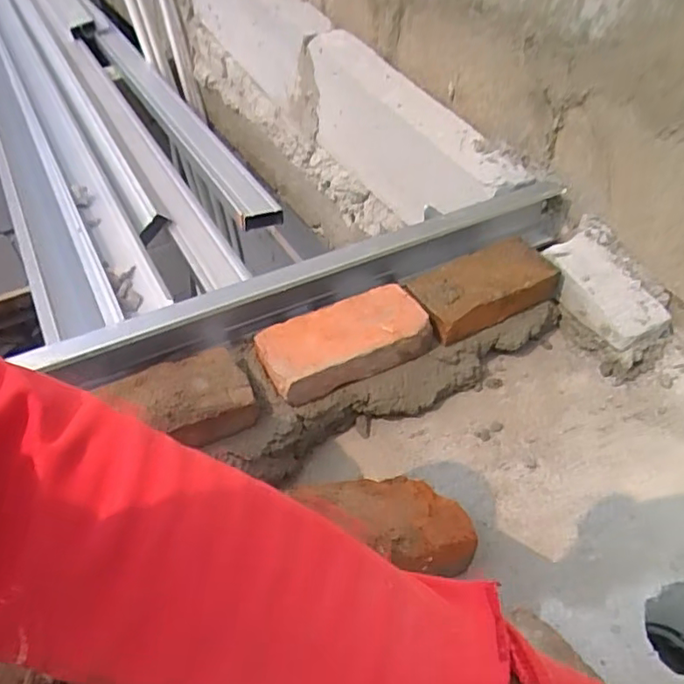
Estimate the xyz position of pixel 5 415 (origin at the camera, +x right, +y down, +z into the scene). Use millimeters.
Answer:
(-101, 22, 182)

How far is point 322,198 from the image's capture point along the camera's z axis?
1.20 m

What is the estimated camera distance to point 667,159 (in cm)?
65.5

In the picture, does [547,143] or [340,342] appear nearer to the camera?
[340,342]

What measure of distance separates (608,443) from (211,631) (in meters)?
0.55

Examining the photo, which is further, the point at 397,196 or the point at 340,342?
the point at 397,196

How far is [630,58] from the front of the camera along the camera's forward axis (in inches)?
26.05

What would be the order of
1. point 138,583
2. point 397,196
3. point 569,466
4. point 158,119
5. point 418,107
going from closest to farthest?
1. point 138,583
2. point 569,466
3. point 418,107
4. point 397,196
5. point 158,119

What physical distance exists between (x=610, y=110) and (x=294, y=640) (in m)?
0.71

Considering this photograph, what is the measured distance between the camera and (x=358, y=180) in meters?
1.13

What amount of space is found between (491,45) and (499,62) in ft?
0.08

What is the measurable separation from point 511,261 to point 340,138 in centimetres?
53.5

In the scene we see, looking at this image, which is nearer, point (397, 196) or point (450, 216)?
point (450, 216)

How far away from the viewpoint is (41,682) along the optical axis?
0.37 metres

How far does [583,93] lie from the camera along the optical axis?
72.6 cm

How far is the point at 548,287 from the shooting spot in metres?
0.72

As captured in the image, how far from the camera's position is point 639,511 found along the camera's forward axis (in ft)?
1.89

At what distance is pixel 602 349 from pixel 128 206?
0.81 m

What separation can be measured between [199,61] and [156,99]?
0.699 ft

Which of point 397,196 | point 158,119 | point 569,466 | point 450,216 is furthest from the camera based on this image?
point 158,119

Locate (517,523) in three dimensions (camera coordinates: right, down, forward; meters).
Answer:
(0.167, 0.173, 0.579)

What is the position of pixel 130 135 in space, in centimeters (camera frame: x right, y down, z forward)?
(-46.9, -46.0, 134.8)

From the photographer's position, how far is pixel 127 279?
3.077 feet
